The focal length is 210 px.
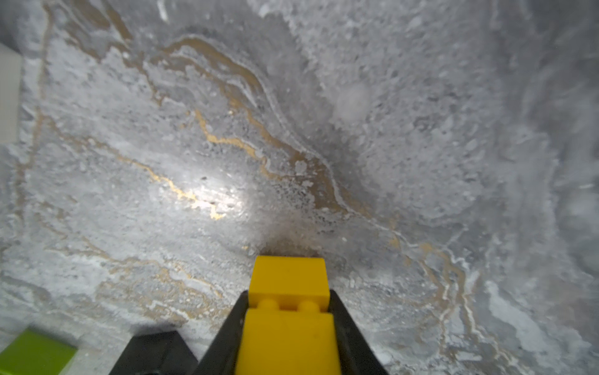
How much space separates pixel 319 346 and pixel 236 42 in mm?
94

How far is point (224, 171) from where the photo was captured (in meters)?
0.085

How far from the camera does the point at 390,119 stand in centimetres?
7.5

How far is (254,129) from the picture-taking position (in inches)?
3.07

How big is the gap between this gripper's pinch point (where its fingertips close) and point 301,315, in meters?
0.023

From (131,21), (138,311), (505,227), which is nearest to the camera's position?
(131,21)

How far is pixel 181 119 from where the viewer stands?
78 millimetres

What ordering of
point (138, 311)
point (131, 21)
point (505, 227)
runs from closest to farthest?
point (131, 21) → point (505, 227) → point (138, 311)

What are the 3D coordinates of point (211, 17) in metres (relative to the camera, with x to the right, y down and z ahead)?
(-0.024, -0.048, 0.065)

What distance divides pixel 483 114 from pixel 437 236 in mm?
49

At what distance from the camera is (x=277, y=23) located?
0.214 ft

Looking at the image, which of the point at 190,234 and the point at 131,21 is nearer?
the point at 131,21

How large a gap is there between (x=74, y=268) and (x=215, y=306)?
7.4 centimetres

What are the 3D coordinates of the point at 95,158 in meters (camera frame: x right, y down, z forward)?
(-0.079, -0.009, 0.085)

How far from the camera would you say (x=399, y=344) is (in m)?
0.124

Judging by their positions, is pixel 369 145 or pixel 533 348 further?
pixel 533 348

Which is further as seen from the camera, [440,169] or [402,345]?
[402,345]

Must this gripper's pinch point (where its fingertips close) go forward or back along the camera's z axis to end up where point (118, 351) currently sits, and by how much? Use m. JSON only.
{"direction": "forward", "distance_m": 0.041}

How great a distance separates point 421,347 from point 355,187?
11.0cm

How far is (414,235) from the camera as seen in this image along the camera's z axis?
0.094 metres

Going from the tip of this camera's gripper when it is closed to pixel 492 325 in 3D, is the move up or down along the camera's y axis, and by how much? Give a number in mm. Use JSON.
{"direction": "down", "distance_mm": 22}

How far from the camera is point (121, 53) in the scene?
0.070 meters

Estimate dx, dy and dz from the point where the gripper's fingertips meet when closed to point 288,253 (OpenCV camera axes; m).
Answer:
(-0.001, -0.019, 0.005)

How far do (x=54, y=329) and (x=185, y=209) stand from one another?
0.129 meters

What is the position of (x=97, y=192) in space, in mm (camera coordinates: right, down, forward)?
(-83, 4, 91)

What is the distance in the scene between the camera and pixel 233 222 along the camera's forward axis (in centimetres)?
9.4

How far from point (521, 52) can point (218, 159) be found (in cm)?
10.7
